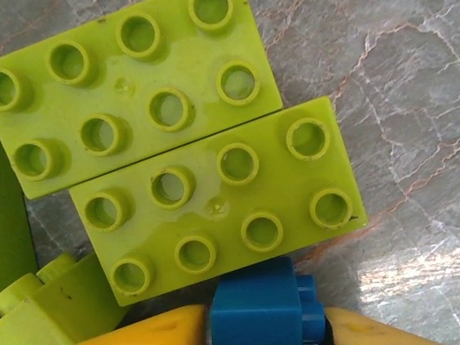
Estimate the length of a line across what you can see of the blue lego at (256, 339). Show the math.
Real size ≈ 2.6 cm
Edges: (211, 342), (325, 335)
Apparent size = sqrt((325 - 211)^2 + (342 - 335)^2) = 114 px
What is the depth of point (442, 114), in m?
0.099
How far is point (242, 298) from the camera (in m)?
0.080
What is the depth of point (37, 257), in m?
0.107
